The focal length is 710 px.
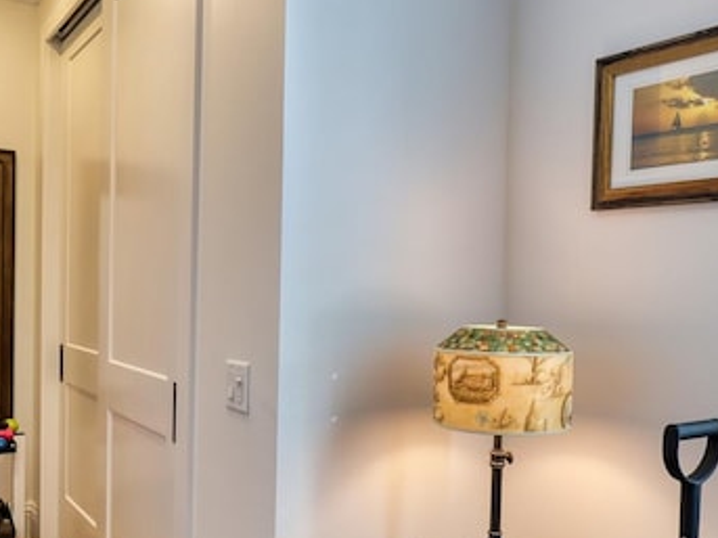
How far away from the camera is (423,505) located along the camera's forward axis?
185cm

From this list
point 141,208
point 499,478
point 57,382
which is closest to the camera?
point 499,478

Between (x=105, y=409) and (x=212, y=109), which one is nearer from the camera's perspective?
(x=212, y=109)

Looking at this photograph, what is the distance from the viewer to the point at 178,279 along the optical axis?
201cm

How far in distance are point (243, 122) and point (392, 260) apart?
496mm

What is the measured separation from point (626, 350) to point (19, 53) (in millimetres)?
3251

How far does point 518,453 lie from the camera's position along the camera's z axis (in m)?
1.95

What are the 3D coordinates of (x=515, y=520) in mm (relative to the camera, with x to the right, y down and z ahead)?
(445, 713, 1948)

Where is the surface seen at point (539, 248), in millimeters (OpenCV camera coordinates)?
(499, -56, 1949)

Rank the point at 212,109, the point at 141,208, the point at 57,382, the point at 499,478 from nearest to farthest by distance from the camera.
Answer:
the point at 499,478
the point at 212,109
the point at 141,208
the point at 57,382

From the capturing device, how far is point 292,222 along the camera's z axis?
5.23 ft

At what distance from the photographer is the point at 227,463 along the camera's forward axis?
1763 mm

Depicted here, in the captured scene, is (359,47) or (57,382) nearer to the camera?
(359,47)

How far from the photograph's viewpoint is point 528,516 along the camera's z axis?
6.30ft

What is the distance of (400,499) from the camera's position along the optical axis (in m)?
1.80

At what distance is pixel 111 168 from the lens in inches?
105

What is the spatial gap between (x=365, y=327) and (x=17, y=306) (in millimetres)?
2483

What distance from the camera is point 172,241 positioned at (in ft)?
6.88

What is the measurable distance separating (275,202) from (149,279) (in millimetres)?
855

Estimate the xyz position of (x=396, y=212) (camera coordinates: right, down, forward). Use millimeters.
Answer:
(96, -140, 1795)

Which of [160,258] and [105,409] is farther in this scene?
[105,409]

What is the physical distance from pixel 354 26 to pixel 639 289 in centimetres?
94

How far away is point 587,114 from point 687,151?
314mm
